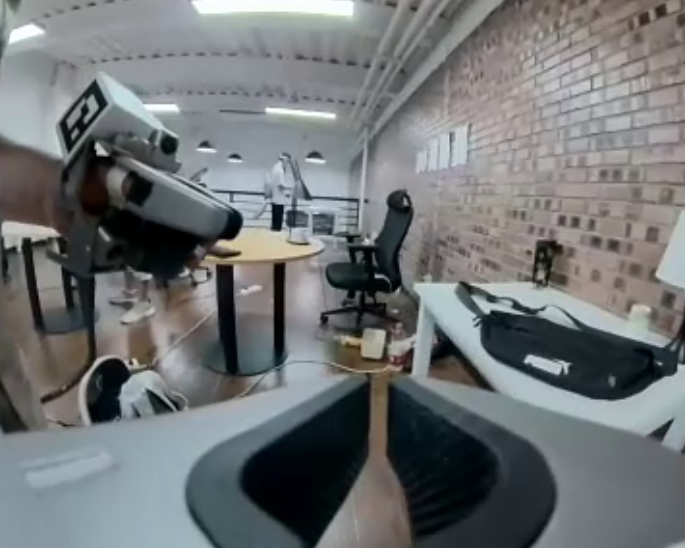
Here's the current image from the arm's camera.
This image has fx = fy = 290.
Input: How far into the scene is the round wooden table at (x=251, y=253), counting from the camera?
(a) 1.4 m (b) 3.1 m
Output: (a)
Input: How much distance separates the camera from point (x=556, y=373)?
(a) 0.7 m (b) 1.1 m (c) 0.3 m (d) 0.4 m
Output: (d)
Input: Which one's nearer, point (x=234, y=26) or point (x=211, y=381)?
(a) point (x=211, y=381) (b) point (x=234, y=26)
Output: (a)
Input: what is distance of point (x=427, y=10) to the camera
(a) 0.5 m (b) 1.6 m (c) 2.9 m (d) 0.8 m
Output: (b)
